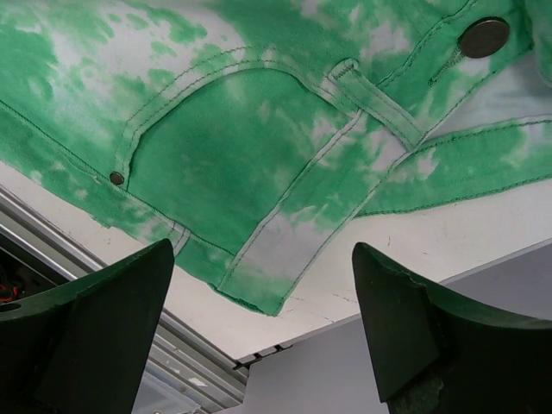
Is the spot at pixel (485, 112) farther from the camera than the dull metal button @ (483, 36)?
yep
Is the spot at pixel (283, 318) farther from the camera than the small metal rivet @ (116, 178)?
yep
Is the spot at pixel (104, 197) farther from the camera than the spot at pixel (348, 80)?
yep
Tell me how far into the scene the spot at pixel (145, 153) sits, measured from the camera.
approx. 0.168 m
